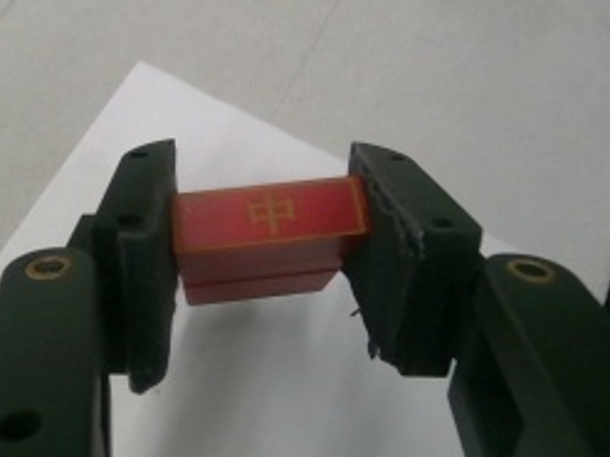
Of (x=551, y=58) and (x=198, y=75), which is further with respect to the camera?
(x=551, y=58)

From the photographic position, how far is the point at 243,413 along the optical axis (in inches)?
5.18

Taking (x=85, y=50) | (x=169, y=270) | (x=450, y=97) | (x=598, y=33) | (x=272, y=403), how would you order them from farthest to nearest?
(x=598, y=33), (x=450, y=97), (x=85, y=50), (x=272, y=403), (x=169, y=270)

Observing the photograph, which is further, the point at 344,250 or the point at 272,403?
the point at 272,403

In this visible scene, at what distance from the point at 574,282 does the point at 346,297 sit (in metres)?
0.07

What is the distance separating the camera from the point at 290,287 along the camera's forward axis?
12.0 centimetres

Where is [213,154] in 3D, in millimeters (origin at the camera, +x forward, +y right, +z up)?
(154, -27, 22)

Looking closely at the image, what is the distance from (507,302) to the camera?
7.5 cm

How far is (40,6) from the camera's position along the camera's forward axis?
16.0 cm

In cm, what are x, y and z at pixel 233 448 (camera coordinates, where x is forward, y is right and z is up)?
(12.8, -1.8, -5.4)

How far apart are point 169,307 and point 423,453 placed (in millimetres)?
83

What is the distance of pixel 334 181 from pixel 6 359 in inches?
2.61

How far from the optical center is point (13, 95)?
148 millimetres

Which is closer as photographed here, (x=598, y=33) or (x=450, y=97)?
(x=450, y=97)

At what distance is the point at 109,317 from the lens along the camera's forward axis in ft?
0.26

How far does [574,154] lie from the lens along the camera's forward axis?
18.0cm

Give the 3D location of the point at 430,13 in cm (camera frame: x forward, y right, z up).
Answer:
(18.8, 4.1, 7.2)

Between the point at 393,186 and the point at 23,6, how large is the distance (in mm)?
137

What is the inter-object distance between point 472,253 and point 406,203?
0.51 inches

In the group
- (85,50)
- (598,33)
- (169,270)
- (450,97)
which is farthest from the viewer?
(598,33)

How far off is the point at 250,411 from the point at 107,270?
6.9cm

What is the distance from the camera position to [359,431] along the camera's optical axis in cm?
13.6

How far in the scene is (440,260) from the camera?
8.5cm
